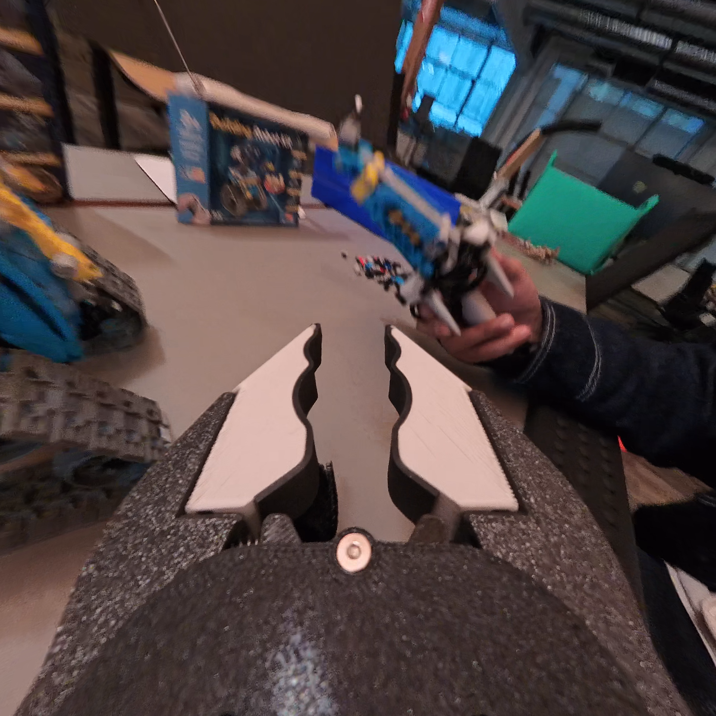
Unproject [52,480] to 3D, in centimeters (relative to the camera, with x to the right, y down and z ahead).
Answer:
(-14.7, 5.9, 14.5)

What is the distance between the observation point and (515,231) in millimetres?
1324

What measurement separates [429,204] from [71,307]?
0.174 m

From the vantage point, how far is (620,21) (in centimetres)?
389.4

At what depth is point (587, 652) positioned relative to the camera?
4.1 centimetres

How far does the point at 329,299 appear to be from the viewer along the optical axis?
0.371 metres

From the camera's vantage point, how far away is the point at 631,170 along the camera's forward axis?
15.857 feet

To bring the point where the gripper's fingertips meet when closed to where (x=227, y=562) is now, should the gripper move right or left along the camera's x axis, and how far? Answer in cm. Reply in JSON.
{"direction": "left", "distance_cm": 2.2}

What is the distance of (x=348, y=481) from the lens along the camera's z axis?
8.13 inches

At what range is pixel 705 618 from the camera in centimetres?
27.3

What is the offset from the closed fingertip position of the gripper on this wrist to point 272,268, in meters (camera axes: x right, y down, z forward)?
(-0.108, -0.098, 0.224)

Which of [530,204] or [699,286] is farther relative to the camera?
[699,286]

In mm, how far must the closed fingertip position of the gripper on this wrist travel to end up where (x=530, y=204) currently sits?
1470

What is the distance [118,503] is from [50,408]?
0.072 m

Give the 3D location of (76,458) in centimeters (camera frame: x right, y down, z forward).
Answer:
(-12.0, 4.3, 12.8)

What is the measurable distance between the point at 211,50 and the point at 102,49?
0.103 meters

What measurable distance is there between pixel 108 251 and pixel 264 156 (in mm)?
233

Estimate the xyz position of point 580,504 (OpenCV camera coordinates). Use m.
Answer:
(0.047, 0.031, 0.063)

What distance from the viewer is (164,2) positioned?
28.9 cm

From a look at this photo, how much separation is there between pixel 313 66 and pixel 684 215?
4.182 feet

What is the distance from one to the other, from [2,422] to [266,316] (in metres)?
0.222

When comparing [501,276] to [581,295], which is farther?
[581,295]

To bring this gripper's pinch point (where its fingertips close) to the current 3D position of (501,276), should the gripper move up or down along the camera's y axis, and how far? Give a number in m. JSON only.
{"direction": "up", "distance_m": 0.042}

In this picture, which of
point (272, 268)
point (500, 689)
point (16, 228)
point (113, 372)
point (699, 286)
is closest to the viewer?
point (500, 689)

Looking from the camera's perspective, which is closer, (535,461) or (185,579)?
(185,579)

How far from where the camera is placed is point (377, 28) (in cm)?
45.8

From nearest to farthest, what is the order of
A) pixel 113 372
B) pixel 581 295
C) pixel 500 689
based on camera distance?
pixel 500 689
pixel 113 372
pixel 581 295
